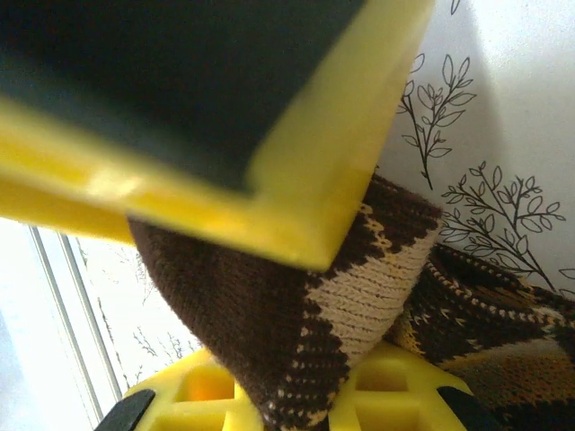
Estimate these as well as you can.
How distant is the surface at 525,393 from the surface at 432,356? -> Somewhere around 22 millimeters.
Checking: how far is the surface at 525,393 from my camera right now? -> About 72 millimeters from the camera.
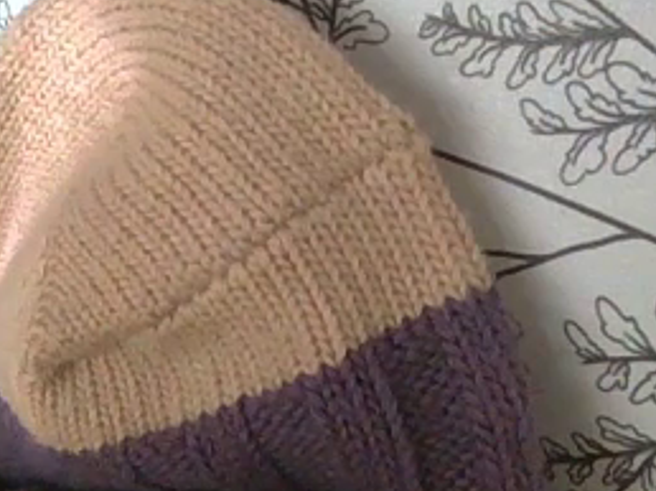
How distant is the surface at 390,474 from the surface at 352,304? -> Somewhere around 15 millimeters.
Checking: how far is the surface at 390,474 from my camera right now? -> About 84 millimeters from the camera.
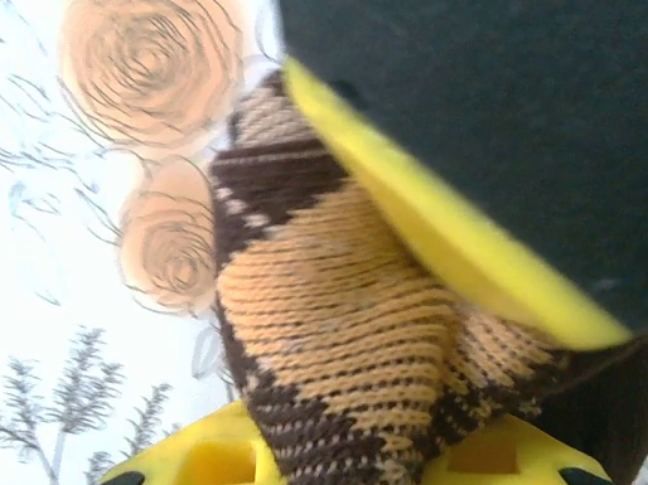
How distant is the surface at 18,92 from the surface at 644,124? -> Somewhere around 112 millimeters.
Checking: how far is the surface at 18,92 from my camera right now? -> About 102 millimeters from the camera.
